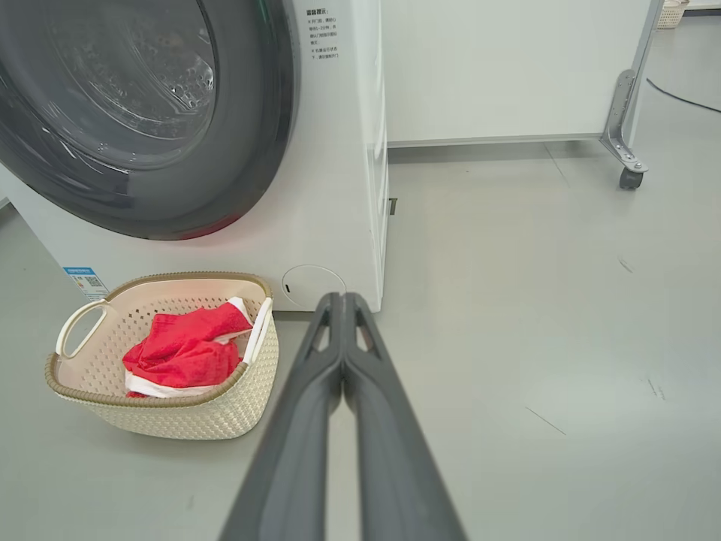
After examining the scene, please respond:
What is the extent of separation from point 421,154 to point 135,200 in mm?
929

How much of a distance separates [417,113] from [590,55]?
406mm

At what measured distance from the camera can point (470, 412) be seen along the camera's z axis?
0.525 metres

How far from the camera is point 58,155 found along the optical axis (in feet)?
1.547

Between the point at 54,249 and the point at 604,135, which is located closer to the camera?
the point at 54,249

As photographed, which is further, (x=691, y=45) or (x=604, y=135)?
(x=691, y=45)

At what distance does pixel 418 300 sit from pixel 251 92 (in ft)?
1.512

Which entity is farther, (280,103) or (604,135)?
(604,135)

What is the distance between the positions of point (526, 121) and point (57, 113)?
102.2 centimetres

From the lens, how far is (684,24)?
2398mm

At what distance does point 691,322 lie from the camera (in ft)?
2.065

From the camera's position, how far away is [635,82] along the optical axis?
0.948 m

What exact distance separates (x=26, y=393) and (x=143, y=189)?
0.464 meters

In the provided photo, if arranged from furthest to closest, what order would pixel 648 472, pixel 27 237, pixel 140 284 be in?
1. pixel 27 237
2. pixel 140 284
3. pixel 648 472

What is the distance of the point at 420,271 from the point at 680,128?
1.068 meters

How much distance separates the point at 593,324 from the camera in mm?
639

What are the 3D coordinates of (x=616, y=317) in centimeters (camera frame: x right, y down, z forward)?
(43.0, 7.9, 65.0)

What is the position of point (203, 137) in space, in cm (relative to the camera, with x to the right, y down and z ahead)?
(-18.9, -16.0, 43.8)

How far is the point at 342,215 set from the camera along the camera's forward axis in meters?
0.523

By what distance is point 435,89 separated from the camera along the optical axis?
3.255 feet

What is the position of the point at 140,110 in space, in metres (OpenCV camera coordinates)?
(-0.296, -0.216, 0.485)

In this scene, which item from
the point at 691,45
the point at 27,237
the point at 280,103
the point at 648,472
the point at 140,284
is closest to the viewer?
the point at 280,103

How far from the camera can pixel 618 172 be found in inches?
40.63
